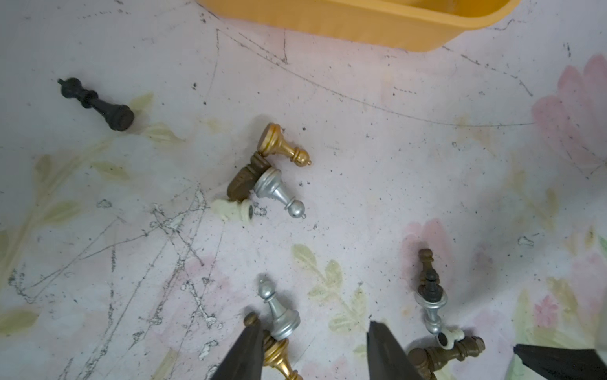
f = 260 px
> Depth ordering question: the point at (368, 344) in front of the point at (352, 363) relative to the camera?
Yes
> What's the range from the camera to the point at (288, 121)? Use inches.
Approx. 8.4 inches
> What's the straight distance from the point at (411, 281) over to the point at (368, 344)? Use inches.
Approx. 5.6 inches
